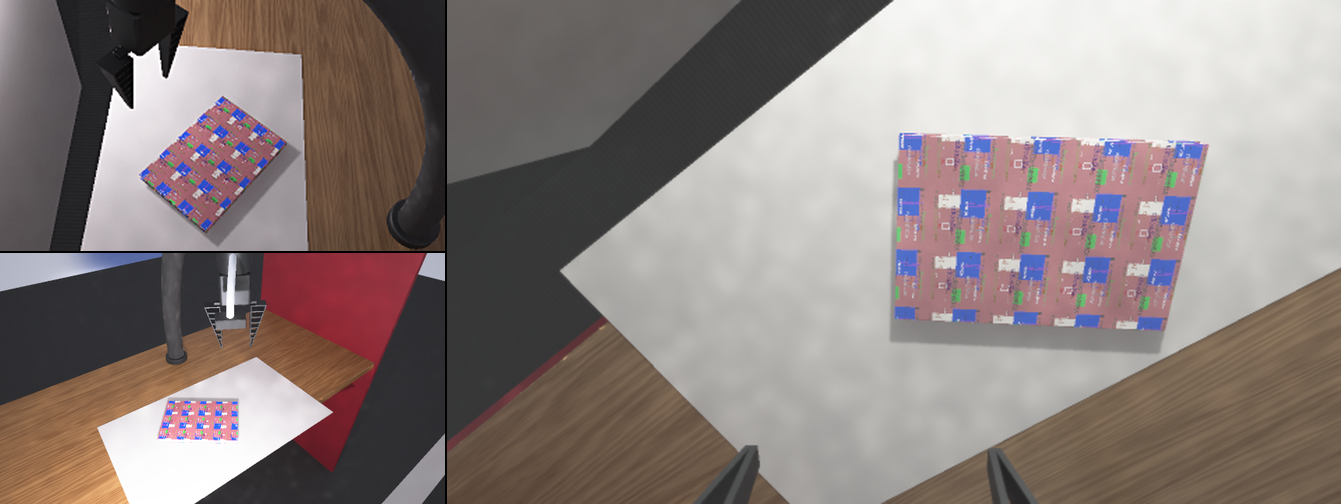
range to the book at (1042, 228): 0.424 metres
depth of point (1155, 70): 0.390 metres
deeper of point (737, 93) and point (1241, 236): Point (737, 93)
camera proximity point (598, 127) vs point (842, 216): Point (842, 216)
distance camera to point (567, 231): 1.329 metres
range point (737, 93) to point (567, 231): 0.596 metres
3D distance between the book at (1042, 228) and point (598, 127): 1.123 metres
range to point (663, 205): 0.449 metres
